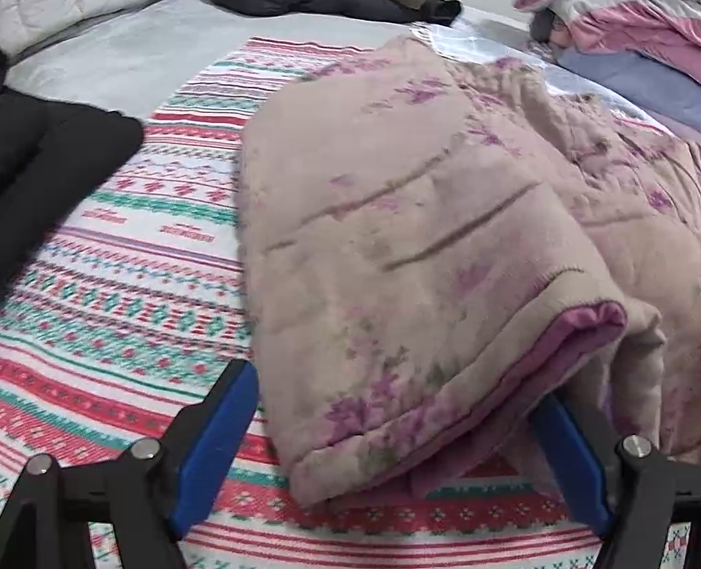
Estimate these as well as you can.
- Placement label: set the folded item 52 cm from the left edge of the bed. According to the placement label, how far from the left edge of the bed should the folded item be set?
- 52 cm
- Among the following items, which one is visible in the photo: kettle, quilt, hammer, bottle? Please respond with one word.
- Quilt
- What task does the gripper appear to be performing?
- Folding or handling bedding
- What's the range from the camera to point (93,58)?
- About 470 mm.
- Tell me how far into the scene the bed at (127,56) sits, measured from the camera.
- About 482 mm.
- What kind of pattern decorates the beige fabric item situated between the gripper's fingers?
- Purple floral pattern
